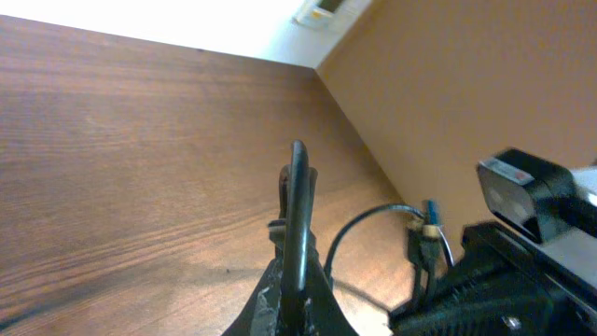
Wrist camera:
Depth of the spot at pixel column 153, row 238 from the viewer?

about 39.6 cm

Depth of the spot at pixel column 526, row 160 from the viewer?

about 16.4 cm

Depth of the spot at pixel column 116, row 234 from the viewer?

about 37.1 cm

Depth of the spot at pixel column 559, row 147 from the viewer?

about 63.8 cm

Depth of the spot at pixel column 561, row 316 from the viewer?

about 16.3 cm

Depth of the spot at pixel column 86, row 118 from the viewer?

about 43.1 cm

